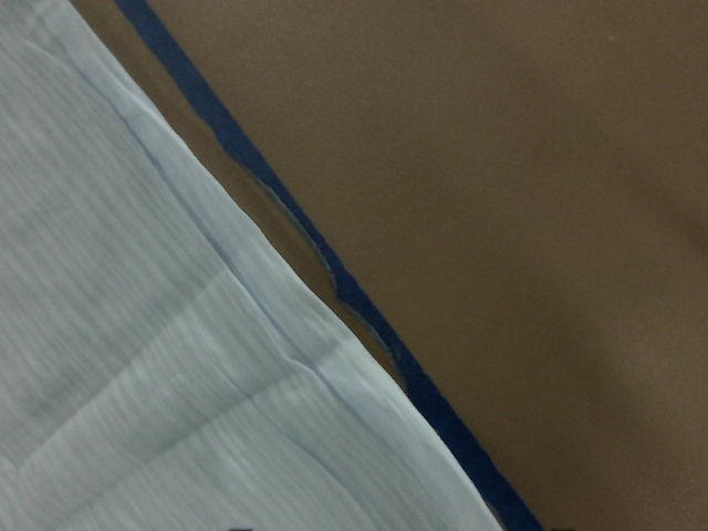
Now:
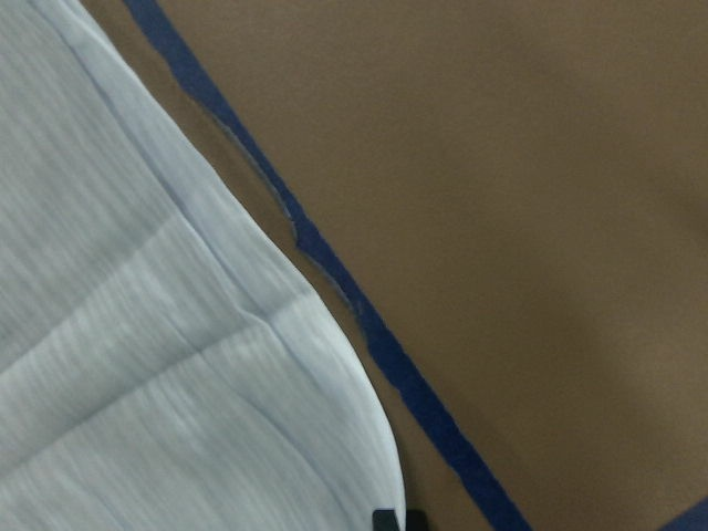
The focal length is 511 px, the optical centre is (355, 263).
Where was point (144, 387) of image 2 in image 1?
[199, 432]
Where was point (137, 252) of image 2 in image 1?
[189, 306]
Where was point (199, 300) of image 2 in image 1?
[248, 349]
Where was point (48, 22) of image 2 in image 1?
[100, 95]
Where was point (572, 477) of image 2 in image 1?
[604, 509]
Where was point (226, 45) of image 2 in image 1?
[266, 113]
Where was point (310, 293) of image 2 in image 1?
[353, 340]
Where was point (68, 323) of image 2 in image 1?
[126, 374]
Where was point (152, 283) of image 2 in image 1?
[203, 335]
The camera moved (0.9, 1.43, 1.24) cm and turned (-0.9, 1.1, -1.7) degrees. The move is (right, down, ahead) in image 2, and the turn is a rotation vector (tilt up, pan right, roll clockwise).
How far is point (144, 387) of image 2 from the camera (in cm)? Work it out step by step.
Same point in image 1: (199, 432)
Lens distortion: small
Corrected for the turn = (199, 432) rotated by (0.9, -1.1, 1.7) degrees = (184, 419)
Shift in x = 184 − 144 = 40 px
Pixels from centre = 184 − 355 = -171 px
Depth = (focal length × move right − pixels from centre × move ahead) / shift = (511 × 0.9 − (-171) × 1.24) / 40 = (459.9 − (-212.04)) / 40 = 671.94 / 40 = 16.8 cm
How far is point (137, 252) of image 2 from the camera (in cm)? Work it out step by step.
Same point in image 1: (189, 306)
Lens distortion: small
Corrected for the turn = (189, 306) rotated by (0.9, -1.1, 1.7) degrees = (177, 293)
Shift in y = 293 − 252 = 41 px
Pixels from centre = 293 − 263 = 30 px
Depth = (focal length × move down − pixels from centre × move ahead) / shift = (511 × 1.43 − 30 × 1.24) / 41 = (730.73 − 37.2) / 41 = 693.53 / 41 = 16.9 cm
